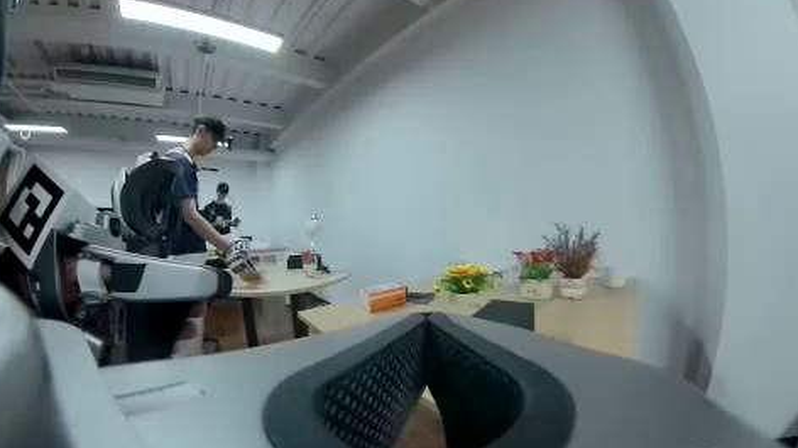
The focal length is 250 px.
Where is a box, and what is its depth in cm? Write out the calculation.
Location: (377, 298)
Endpoints: (361, 301), (405, 292)
Span in pixels = sqrt((405 - 361)^2 + (301 - 292)^2) = 45 px
Real span: about 17.2 cm
Distance from the camera = focal length * real span / span in pixels = 250 * 17.2 / 45 = 95.6 cm
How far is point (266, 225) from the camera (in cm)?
412.9
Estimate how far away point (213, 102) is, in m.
2.894
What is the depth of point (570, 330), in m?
0.588
